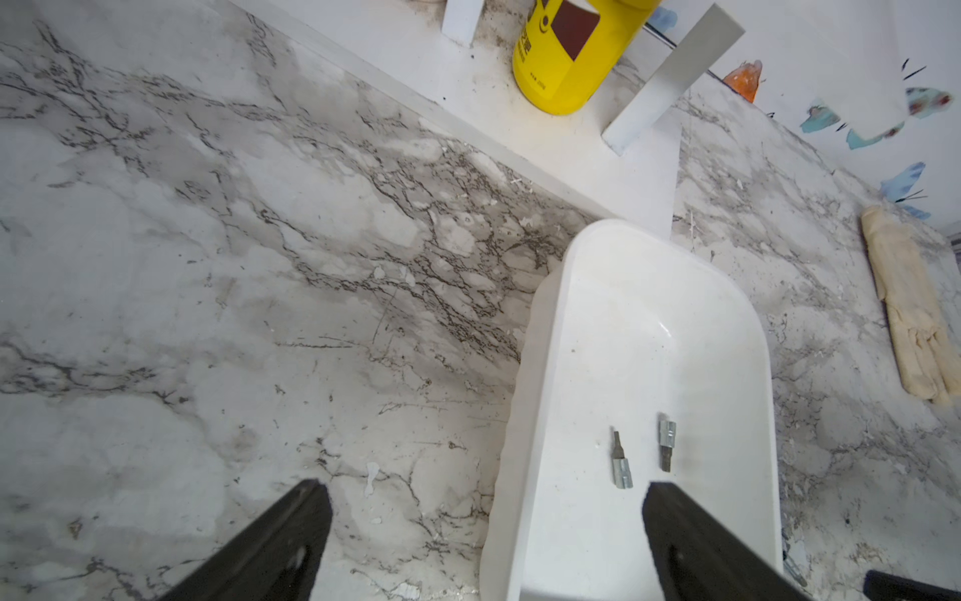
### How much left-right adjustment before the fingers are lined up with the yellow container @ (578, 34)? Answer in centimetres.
6.2 centimetres right, roughly.

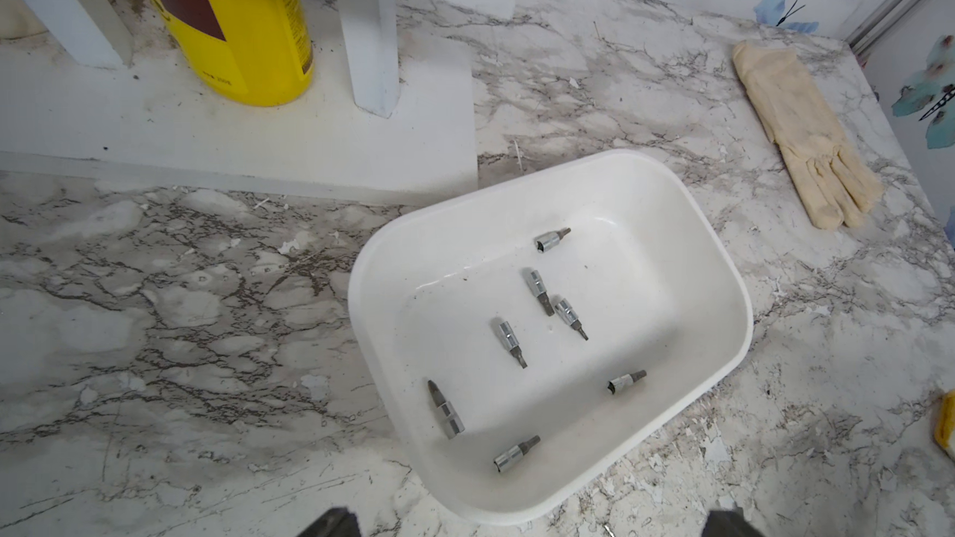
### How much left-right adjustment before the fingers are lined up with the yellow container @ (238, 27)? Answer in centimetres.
15.6 centimetres left, roughly.

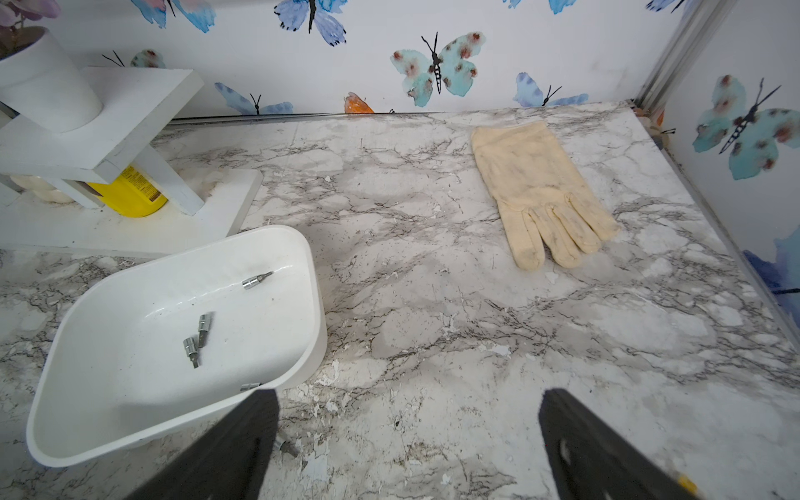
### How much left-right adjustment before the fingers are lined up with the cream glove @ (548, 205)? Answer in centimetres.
19.1 centimetres right, roughly.

